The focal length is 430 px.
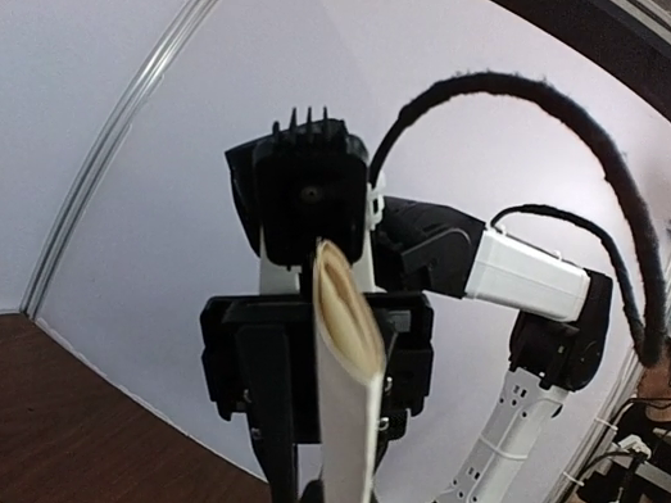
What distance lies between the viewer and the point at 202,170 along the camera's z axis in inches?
27.66

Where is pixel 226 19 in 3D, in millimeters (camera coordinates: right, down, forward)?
(-208, -448, 737)

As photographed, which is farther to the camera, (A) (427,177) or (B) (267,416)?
(A) (427,177)

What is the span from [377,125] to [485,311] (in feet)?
1.159

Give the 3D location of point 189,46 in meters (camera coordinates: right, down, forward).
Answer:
(-0.278, -0.394, 0.734)

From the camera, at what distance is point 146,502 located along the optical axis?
39.7cm

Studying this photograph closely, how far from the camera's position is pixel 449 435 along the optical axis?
0.652m

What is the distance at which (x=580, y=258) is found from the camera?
0.651 meters

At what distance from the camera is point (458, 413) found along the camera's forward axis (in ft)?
2.148

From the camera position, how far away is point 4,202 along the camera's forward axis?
528 millimetres

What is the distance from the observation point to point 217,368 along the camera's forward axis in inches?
7.36

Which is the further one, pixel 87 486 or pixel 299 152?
pixel 87 486

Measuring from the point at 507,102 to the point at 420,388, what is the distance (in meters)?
0.643

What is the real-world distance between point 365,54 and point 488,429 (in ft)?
2.046

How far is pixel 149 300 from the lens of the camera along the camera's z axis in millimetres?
682

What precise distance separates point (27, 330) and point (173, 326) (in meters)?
0.260

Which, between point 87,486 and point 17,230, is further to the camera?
point 17,230
